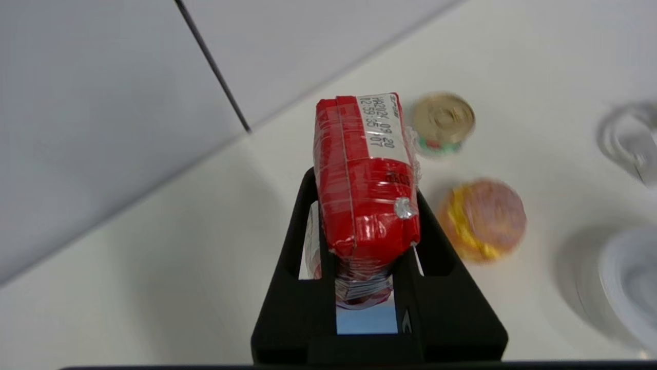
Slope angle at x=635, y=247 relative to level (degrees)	21
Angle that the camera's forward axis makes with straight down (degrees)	29
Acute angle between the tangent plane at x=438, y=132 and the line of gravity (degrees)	82
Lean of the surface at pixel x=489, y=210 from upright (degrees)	79
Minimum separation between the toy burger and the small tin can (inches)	2.2
